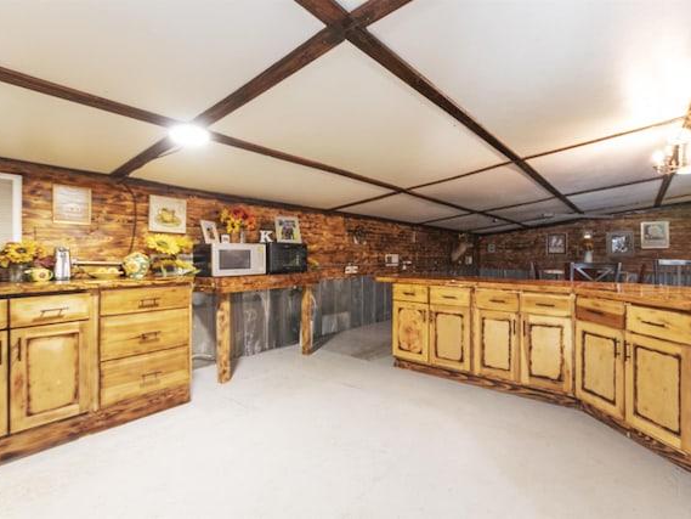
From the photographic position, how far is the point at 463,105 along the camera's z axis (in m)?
2.03

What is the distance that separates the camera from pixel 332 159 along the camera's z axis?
9.78 feet

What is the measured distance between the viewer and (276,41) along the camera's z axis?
1442mm

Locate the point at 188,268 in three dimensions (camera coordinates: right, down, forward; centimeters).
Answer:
(-151, 8, 311)

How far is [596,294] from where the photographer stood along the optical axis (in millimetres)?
2228

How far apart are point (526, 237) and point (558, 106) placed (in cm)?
753

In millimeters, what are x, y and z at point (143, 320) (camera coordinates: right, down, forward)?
(-1590, 480, 2551)

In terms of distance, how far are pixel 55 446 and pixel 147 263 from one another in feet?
4.75

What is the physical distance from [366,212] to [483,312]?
305 cm

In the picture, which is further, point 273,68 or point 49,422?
point 49,422

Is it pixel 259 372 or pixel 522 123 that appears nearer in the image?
pixel 522 123

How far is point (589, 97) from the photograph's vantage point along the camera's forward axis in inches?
76.4

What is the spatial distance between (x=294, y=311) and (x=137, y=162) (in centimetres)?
271

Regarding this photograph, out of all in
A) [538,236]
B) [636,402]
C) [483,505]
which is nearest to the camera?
[483,505]

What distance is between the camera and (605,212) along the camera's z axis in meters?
6.98

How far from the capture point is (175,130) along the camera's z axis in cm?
223

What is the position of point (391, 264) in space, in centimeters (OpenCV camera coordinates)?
(98, 10, 644)

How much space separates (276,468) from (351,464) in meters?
0.44

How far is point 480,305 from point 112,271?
11.3 feet

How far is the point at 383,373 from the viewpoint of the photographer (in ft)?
10.9

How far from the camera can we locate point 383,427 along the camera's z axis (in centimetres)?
226

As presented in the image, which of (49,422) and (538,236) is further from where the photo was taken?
(538,236)

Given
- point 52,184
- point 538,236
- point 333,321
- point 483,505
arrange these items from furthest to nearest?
point 538,236, point 333,321, point 52,184, point 483,505
